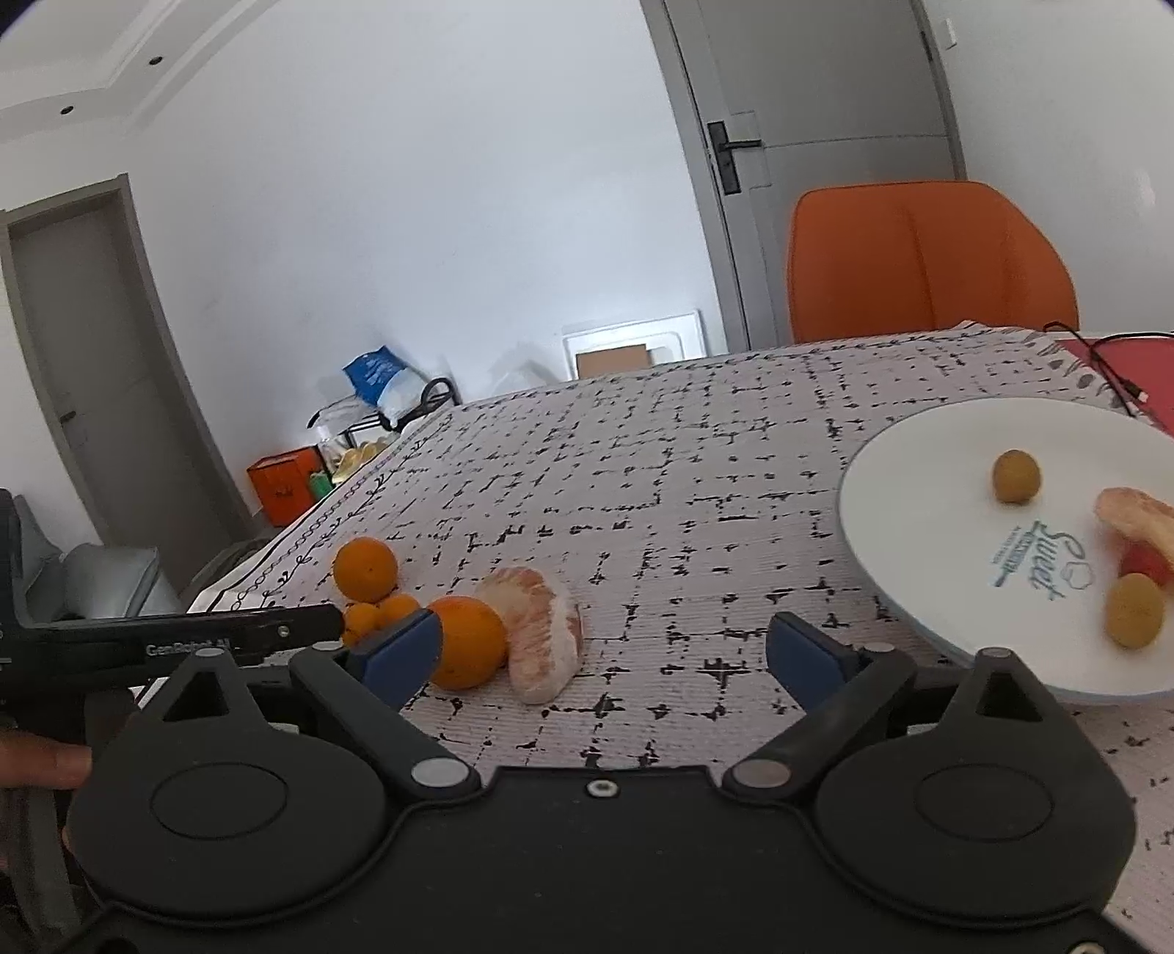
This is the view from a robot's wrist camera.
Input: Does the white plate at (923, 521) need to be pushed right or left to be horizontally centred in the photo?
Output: left
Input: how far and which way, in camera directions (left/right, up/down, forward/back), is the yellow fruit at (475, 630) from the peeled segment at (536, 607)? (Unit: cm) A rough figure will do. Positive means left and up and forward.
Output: [2, -1, -2]
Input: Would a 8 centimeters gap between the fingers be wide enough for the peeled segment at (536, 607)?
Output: yes
